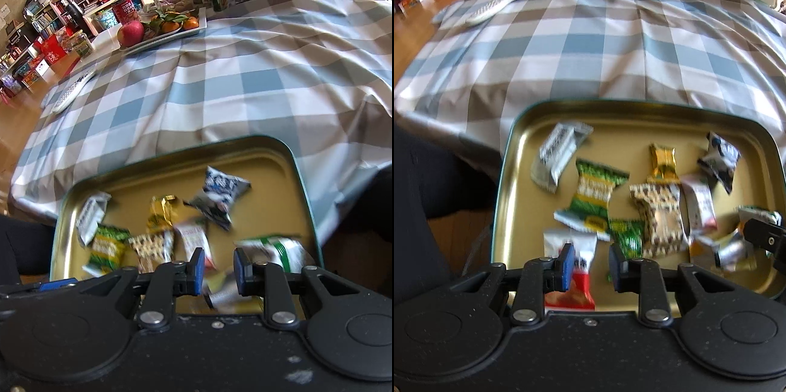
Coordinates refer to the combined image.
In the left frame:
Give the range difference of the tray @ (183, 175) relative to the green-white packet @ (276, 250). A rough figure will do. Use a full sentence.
Behind the green-white packet @ (276, 250), at a greater camera distance, sits the tray @ (183, 175), by 10cm.
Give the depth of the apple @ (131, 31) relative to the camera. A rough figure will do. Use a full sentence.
The apple @ (131, 31) is at a depth of 44cm.
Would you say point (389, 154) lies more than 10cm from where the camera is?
yes
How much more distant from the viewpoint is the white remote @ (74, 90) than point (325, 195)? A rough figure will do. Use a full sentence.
The offset in depth of the white remote @ (74, 90) relative to point (325, 195) is 29cm.
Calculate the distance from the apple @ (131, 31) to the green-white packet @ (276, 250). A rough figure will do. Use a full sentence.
The apple @ (131, 31) and the green-white packet @ (276, 250) sit about 59cm from each other.
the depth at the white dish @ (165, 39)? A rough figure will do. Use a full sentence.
By my estimate, the white dish @ (165, 39) is 48cm from the camera.
